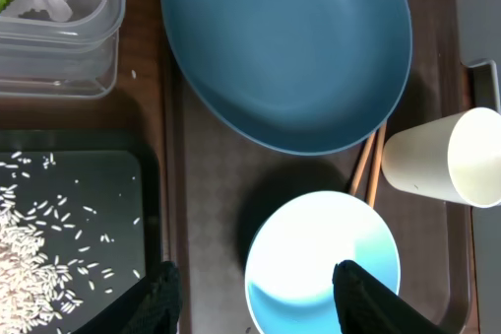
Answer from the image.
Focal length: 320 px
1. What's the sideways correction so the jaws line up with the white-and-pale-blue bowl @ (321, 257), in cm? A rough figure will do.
For the white-and-pale-blue bowl @ (321, 257): 6cm to the right.
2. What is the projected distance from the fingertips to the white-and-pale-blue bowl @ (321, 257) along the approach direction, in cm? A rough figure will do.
Close to 14cm.
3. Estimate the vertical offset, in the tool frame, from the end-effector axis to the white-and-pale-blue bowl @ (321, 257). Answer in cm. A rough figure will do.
The TCP, moving up or down in the gripper's frame to center on the white-and-pale-blue bowl @ (321, 257), needs to go 12cm down.
